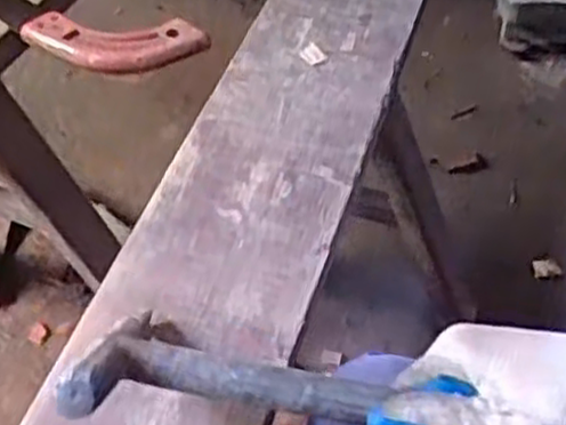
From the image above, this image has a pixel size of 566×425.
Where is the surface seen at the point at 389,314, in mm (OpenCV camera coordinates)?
(132, 126, 1079)

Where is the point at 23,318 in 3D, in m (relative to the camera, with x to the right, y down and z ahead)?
(-0.339, 0.137, 1.128)

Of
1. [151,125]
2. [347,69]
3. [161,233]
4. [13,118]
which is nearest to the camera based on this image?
[161,233]

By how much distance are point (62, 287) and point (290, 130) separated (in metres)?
0.61

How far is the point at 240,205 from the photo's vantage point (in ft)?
1.98

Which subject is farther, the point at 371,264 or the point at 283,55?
the point at 371,264

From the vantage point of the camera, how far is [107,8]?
4.799 feet

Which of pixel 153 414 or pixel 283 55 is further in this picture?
pixel 283 55

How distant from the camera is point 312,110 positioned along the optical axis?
0.66 metres

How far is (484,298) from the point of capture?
1.11 m

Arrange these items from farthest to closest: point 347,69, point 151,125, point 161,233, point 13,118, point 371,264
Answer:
1. point 151,125
2. point 371,264
3. point 13,118
4. point 347,69
5. point 161,233

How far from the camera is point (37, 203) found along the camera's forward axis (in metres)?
0.85

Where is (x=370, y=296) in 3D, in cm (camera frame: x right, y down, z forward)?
(10.7, 10.3, 107.3)

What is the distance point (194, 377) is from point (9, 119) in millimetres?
459

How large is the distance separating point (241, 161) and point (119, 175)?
71.7 cm

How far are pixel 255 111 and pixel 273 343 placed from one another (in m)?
0.21

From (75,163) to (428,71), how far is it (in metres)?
0.55

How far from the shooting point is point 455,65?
4.318 feet

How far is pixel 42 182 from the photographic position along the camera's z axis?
2.785 feet

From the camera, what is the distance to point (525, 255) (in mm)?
1106

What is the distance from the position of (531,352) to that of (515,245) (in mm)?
697

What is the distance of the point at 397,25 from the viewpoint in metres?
0.73

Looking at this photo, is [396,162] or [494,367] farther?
[396,162]
